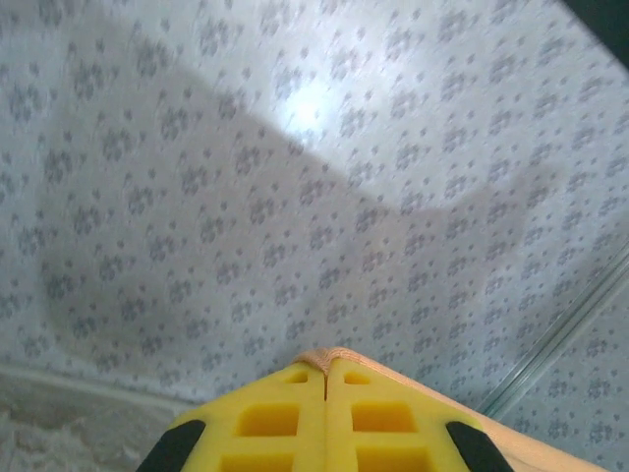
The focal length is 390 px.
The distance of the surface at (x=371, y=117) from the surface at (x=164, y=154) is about 319 mm.
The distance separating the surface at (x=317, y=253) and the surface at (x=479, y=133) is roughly 346 mm.
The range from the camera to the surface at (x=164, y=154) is 561 mm.
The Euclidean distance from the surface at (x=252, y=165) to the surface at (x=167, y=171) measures 125 mm.
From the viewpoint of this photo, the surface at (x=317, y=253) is 691 mm away.
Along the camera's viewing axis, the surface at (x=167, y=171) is 573 mm out.
